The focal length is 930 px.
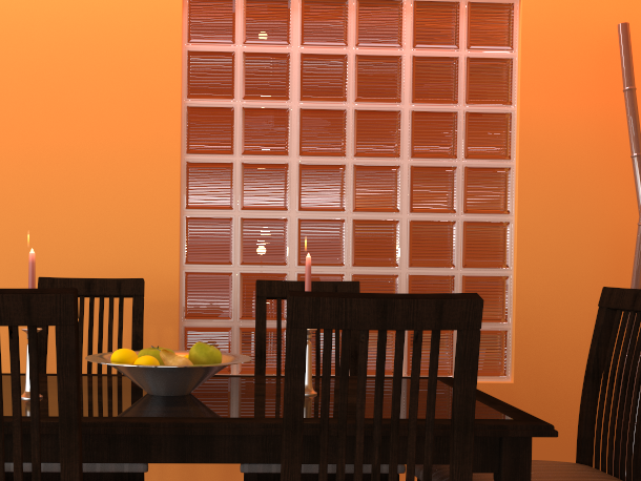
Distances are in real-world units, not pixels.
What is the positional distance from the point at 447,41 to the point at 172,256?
3.68 feet

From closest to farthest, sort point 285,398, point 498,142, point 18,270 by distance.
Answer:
point 285,398 → point 18,270 → point 498,142

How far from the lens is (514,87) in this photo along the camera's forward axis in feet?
10.1

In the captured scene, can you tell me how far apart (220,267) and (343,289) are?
614 mm

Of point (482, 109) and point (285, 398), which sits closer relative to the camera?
point (285, 398)

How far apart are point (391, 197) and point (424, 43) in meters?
0.51

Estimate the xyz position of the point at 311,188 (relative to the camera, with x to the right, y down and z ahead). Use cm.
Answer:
(-3, -17, 302)

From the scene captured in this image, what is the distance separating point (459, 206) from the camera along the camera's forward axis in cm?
307

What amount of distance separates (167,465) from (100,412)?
1.39m

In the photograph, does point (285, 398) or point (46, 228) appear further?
point (46, 228)

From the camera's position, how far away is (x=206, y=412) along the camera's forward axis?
163 centimetres

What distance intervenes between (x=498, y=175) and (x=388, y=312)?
186 centimetres

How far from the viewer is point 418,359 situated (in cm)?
135

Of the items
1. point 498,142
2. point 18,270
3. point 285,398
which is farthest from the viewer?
point 498,142

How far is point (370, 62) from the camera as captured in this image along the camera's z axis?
305 cm

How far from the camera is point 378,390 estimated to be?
4.44 ft

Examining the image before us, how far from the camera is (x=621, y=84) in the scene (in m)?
3.11

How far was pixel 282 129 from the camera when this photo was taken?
301 cm

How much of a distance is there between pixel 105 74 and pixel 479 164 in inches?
48.4

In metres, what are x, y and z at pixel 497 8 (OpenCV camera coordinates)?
(0.57, -0.74, 3.09)

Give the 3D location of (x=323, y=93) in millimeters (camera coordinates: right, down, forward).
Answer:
(6, -468, 3025)

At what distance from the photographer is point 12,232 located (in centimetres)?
289
